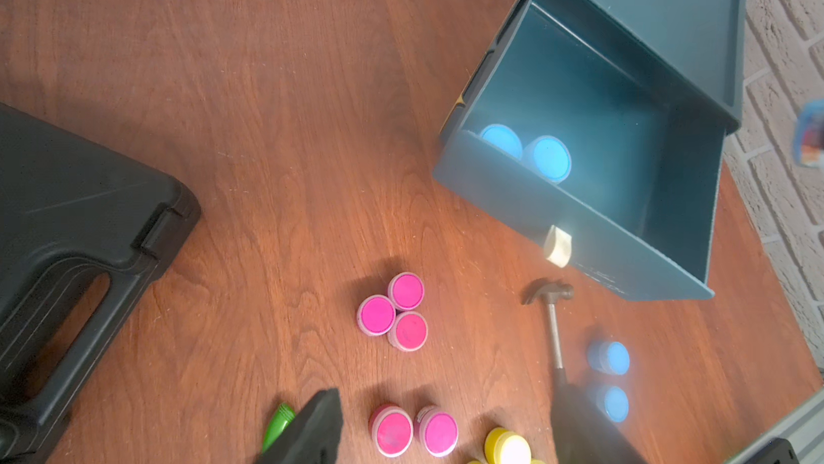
Operator: how far r the fingers from the black case at (50, 234)
Answer in millimetres. Tell me briefly.
Robot: 294 mm.
